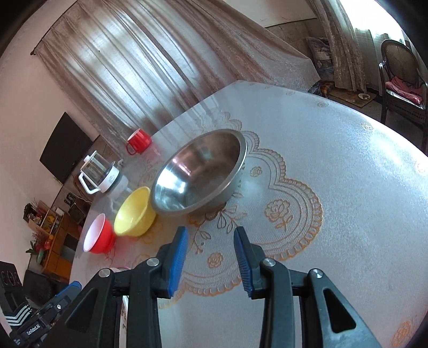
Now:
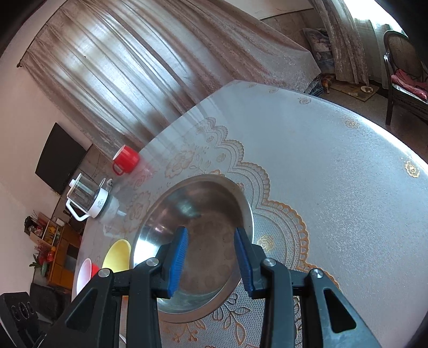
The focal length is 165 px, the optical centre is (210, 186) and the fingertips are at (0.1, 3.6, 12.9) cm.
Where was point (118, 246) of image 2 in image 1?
[136, 195]
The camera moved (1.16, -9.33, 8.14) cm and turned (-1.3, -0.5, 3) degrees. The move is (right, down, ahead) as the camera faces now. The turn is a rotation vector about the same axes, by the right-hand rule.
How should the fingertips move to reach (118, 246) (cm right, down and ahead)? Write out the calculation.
Same point in image 1: (136, 195)
Lens distortion: too large to triangulate
Depth by eye ~ 26.2 cm
Right of the camera ~ -17.3 cm
Down from the camera ~ 11.4 cm
From the fingertips = (right, down, depth) - fingertips = (-17.3, 11.4, 26.2) - (0.1, 3.6, 12.9) = (-17.4, 7.8, 13.3) cm
If I closed now, would that point be between the fingertips? no
